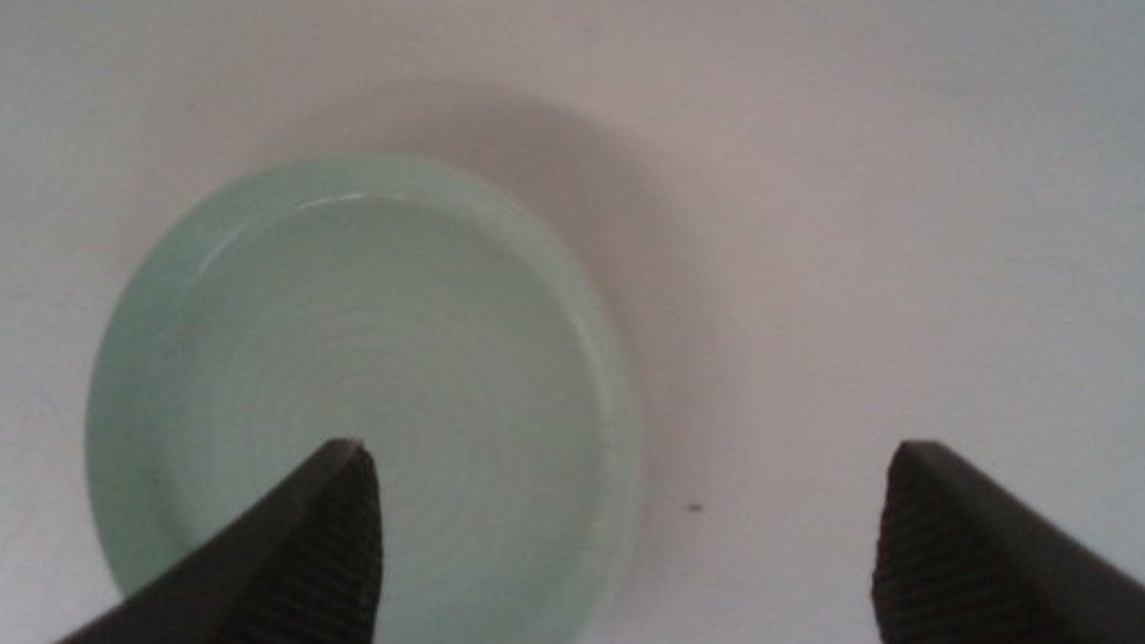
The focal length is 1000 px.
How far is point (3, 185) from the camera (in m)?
0.374
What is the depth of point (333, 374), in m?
0.333
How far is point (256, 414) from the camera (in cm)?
33.7
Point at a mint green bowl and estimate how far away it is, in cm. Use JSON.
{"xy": [360, 303], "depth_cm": 33.1}
